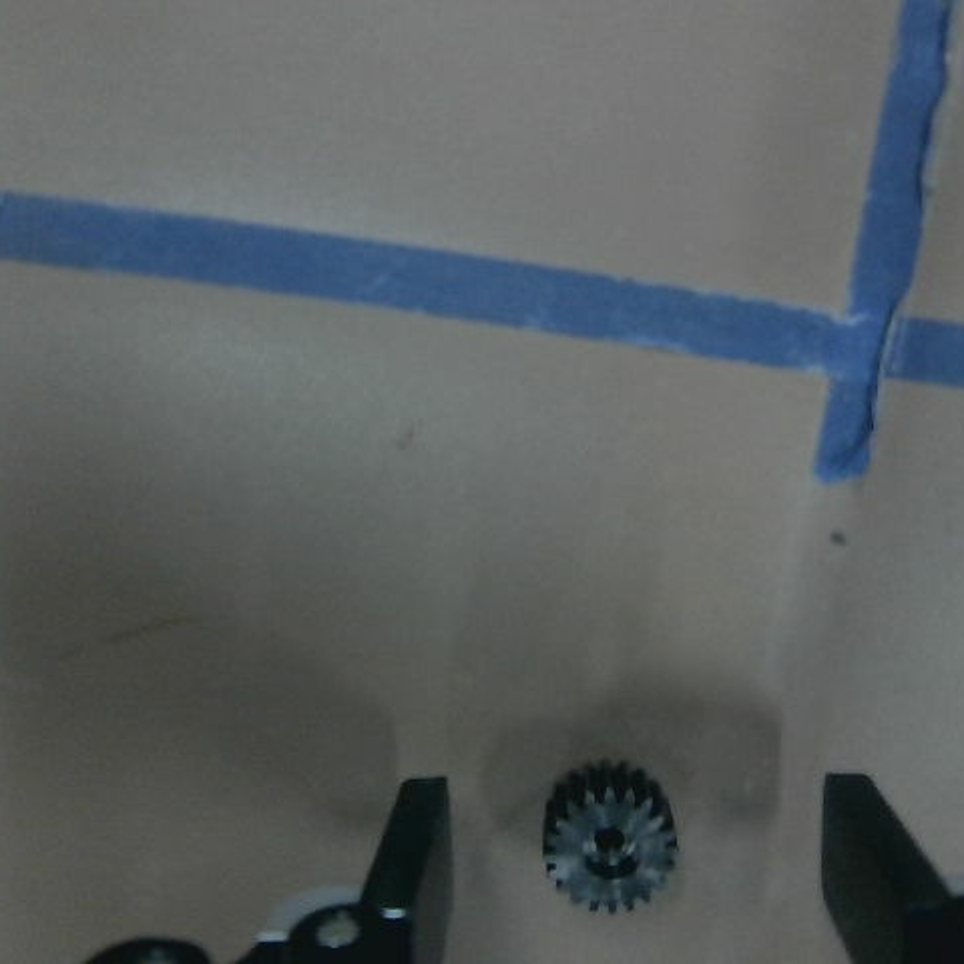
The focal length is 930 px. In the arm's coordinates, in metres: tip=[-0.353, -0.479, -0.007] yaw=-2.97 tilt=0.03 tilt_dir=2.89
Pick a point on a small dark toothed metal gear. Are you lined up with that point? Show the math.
Small dark toothed metal gear: at (607, 824)
Spot straight below the gripper: (634, 819)
Error right in the picture ≈ -0.005 m
Error up in the picture ≈ 0.003 m
Picture right, in the arm's axes = (cos(yaw), sin(yaw)) = (cos(-2.97), sin(-2.97)) = (-0.985, -0.171)
Picture up, in the arm's axes = (-sin(yaw), cos(yaw)) = (0.171, -0.985)
Move = error right × picture right + error up × picture up = -0.005 × (-0.985, -0.171) + 0.003 × (0.171, -0.985) = (0.005, -0.002) m
Target = tip + move = (-0.353, -0.479) + (0.005, -0.002) = (-0.348, -0.481) m
Distance to move = √(0.005² + (-0.002)²) = 0.005 m
Lined up (within 0.02 m)? 0.005 < 0.02, so yes
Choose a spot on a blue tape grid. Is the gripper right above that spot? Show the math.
Blue tape grid: at (870, 346)
Spot straight below the gripper: (634, 819)
Error right in the picture ≈ 0.038 m
Error up in the picture ≈ 0.080 m
Picture right, in the arm's axes = (cos(yaw), sin(yaw)) = (cos(-2.97), sin(-2.97)) = (-0.985, -0.171)
Picture up, in the arm's axes = (-sin(yaw), cos(yaw)) = (0.171, -0.985)
Move = error right × picture right + error up × picture up = 0.038 × (-0.985, -0.171) + 0.080 × (0.171, -0.985) = (-0.024, -0.085) m
Target = tip + move = (-0.353, -0.479) + (-0.024, -0.085) = (-0.377, -0.564) m
Distance to move = √((-0.024)² + (-0.085)²) = 0.088 m
Lined up (within 0.02 m)? 0.088 ≥ 0.02, so no
